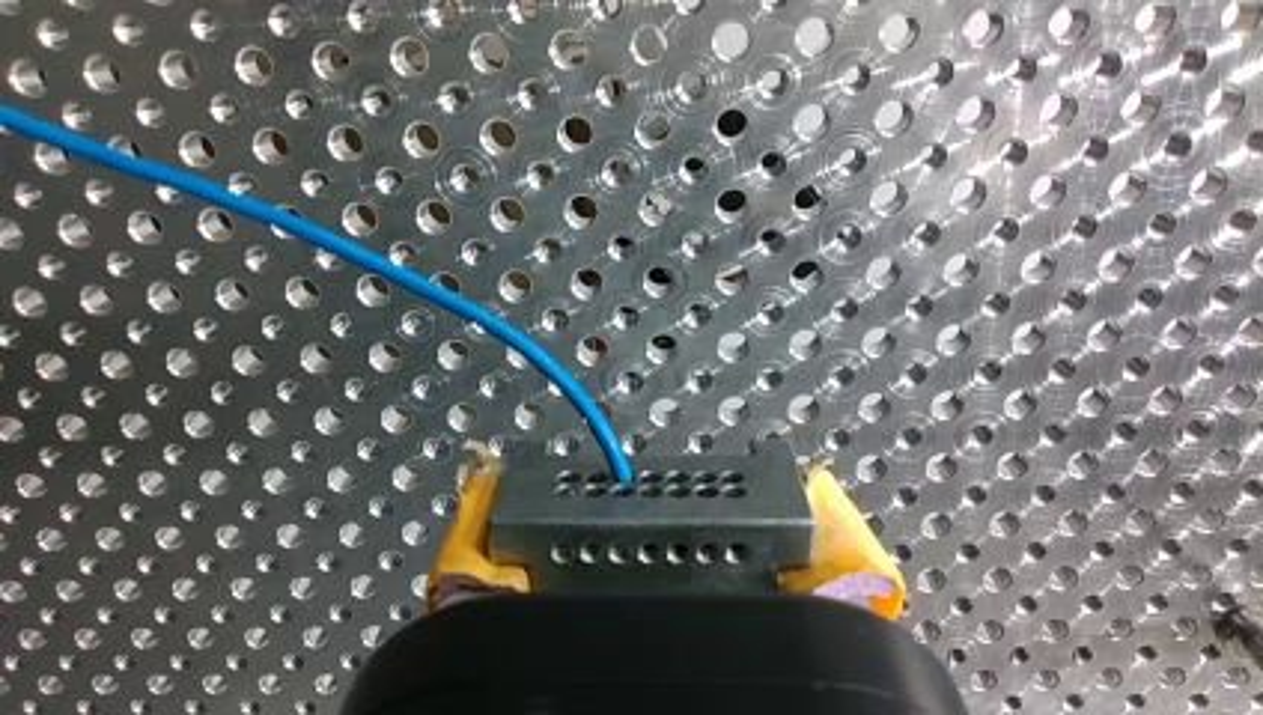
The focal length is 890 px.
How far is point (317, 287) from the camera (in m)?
0.251
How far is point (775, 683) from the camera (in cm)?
8.0
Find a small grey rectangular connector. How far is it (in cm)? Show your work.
Location: (695, 528)
Edges: (492, 516), (811, 516)
Size in the image = 811 - 492 = 319 px
Real size ≈ 4.3 cm
Distance = focal length · real size / size in the image = 890 · 4.3 / 319 = 12.0 cm
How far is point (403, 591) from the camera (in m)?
0.293
